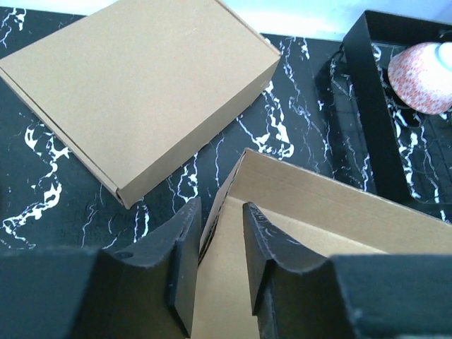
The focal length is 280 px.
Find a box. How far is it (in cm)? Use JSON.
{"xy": [135, 85], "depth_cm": 29.0}
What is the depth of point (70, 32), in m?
0.30
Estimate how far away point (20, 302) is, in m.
0.03
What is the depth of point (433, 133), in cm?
43.7
